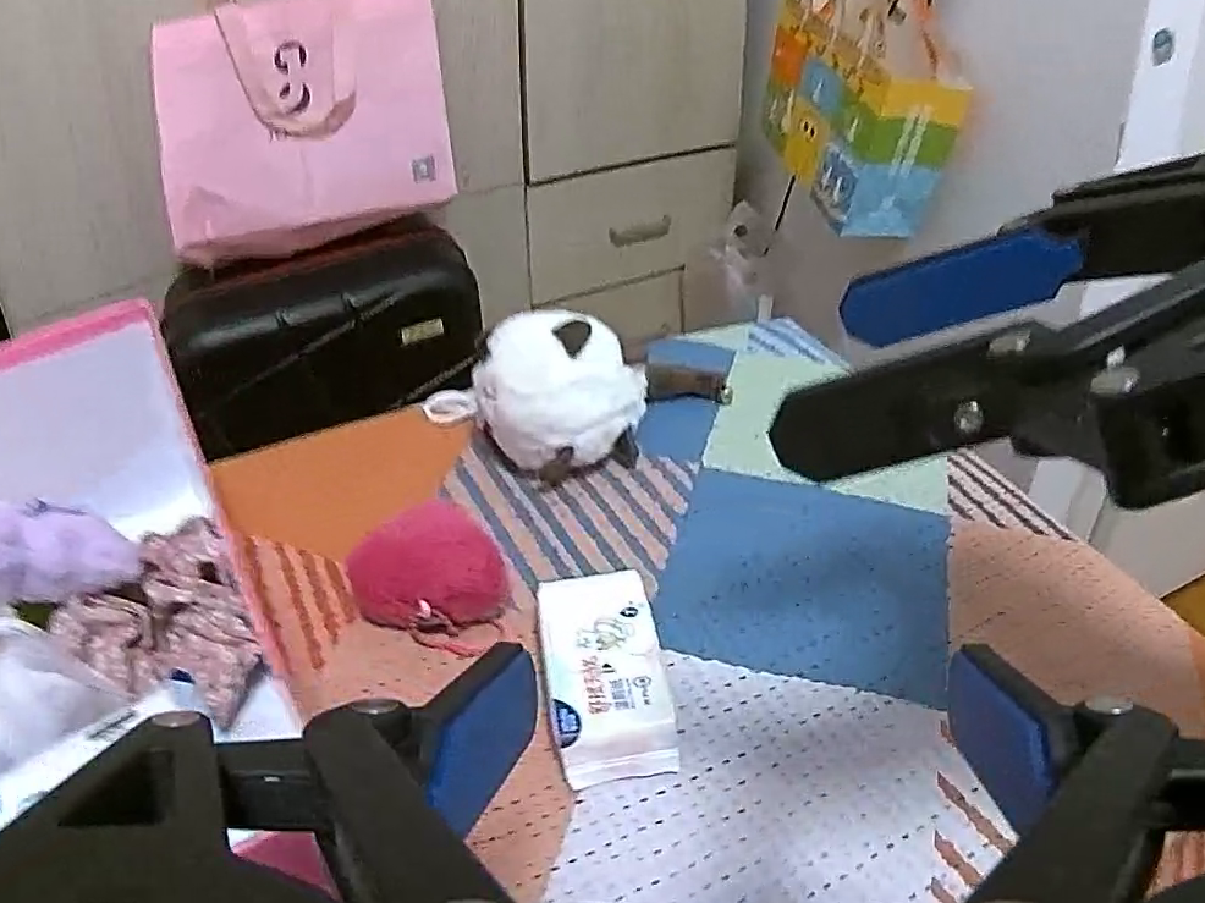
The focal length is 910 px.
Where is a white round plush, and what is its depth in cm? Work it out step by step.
Location: (559, 403)
Opposite edges: (504, 319), (605, 458)
Size in the image = √((605 - 504)² + (458 - 319)²) = 172 px
True size ≈ 8.1 cm
Depth = focal length × true size / size in the image = 910 × 8.1 / 172 = 42.9 cm
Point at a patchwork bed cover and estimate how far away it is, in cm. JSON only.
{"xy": [809, 574], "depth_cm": 39.5}
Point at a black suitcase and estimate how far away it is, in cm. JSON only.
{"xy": [320, 336], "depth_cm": 86.2}
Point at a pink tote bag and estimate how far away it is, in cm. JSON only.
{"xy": [302, 135], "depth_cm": 83.3}
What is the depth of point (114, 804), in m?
0.069
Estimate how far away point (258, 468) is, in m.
0.426
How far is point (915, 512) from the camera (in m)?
0.435
